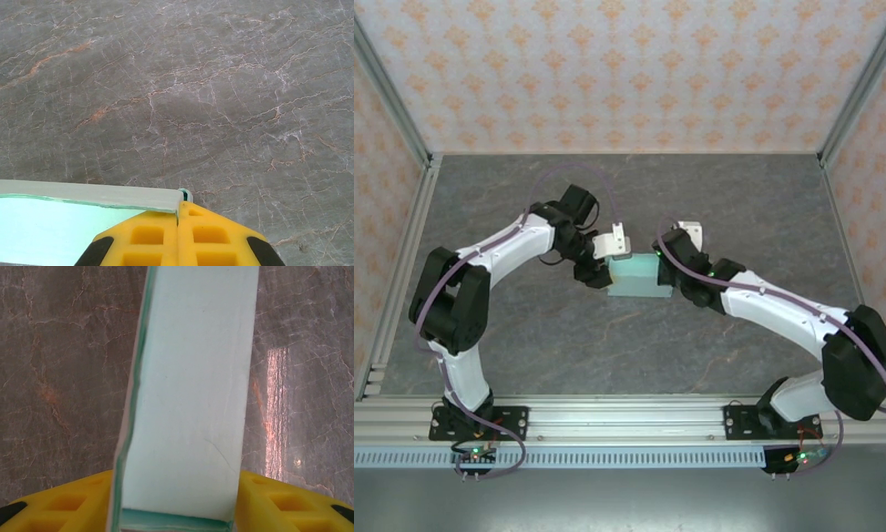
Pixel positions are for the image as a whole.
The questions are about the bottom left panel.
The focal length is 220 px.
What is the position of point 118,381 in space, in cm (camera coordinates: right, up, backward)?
(-4.5, 1.5, -17.6)

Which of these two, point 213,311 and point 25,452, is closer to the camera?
point 213,311

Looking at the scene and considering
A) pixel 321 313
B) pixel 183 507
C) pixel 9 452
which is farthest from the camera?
pixel 321 313

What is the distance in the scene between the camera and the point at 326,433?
0.588 ft

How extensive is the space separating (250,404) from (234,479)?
0.389 ft

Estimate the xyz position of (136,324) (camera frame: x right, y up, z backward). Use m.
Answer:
(-0.032, 0.063, -0.182)

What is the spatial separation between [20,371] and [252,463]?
0.200 metres

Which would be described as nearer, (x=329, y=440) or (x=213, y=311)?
(x=213, y=311)

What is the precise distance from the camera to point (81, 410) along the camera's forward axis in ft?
0.565

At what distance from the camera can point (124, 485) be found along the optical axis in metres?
0.068

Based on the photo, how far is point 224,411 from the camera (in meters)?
0.073

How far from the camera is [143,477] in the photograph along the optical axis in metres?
0.068

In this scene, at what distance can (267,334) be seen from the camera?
7.35 inches

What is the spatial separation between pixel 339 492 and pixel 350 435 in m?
0.047

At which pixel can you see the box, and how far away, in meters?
(191, 393), 0.073 meters

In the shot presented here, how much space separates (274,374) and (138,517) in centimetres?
16.0

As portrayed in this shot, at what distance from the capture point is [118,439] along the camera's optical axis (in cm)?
17.1

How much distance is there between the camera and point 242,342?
0.077 metres
